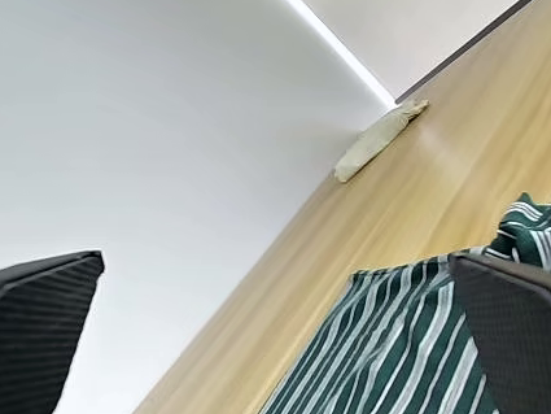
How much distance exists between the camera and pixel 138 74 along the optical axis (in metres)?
0.786

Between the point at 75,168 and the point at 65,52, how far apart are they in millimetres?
225

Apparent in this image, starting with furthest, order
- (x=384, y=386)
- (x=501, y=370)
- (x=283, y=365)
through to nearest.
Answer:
1. (x=283, y=365)
2. (x=384, y=386)
3. (x=501, y=370)

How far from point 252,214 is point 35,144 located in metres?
0.419

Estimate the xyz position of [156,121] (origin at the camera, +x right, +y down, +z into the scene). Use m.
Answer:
(-0.238, -0.170, 0.782)

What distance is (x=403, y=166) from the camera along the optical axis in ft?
2.075

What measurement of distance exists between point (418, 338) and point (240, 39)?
0.834m

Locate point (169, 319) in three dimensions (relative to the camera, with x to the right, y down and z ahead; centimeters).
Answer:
(-19.6, 20.8, 71.6)

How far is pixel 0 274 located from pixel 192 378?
61.6cm

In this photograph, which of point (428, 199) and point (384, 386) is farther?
point (428, 199)

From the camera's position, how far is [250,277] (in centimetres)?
82.3

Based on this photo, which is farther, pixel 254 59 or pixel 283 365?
pixel 254 59

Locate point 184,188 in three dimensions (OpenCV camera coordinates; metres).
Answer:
(-0.182, -0.036, 0.784)

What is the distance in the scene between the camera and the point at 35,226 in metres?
0.642

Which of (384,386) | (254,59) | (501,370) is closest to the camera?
(501,370)

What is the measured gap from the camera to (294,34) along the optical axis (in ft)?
3.348

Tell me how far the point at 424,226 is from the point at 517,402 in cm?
35.7

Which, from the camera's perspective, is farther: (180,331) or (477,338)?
(180,331)

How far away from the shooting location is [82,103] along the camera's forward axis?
28.54 inches

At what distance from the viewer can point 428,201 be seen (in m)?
0.448

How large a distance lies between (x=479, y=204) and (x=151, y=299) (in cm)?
56.6

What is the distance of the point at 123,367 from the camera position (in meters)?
0.660

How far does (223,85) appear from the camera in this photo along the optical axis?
2.878ft
